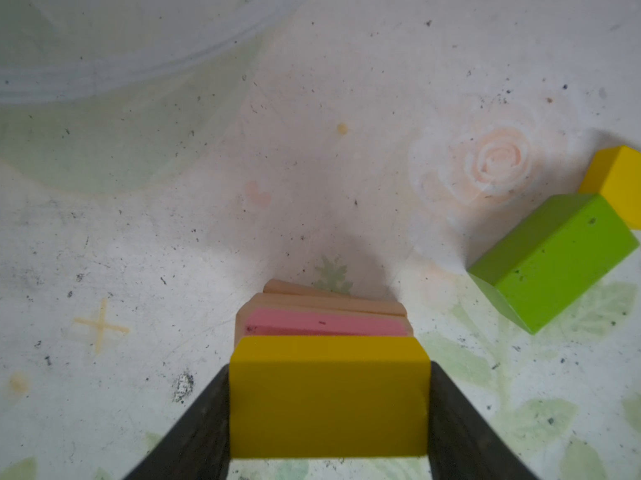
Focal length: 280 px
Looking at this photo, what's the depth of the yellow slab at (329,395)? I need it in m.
0.083 metres

